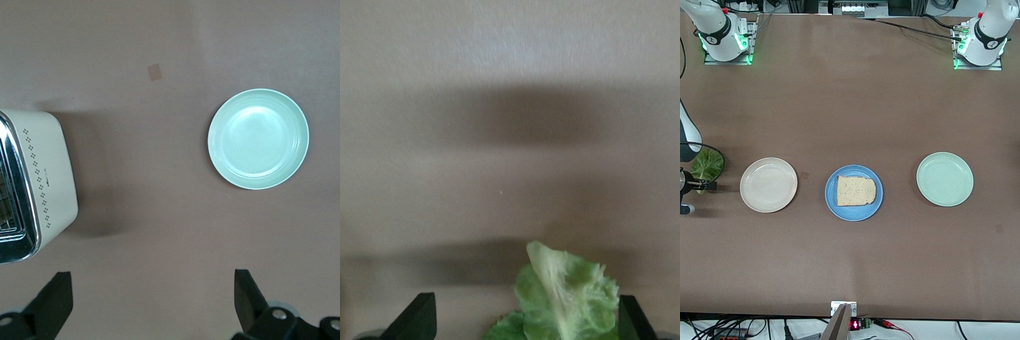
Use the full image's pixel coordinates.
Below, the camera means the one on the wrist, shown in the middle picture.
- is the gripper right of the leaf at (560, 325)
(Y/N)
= N.
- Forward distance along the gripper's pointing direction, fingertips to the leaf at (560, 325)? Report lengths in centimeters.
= 0.7
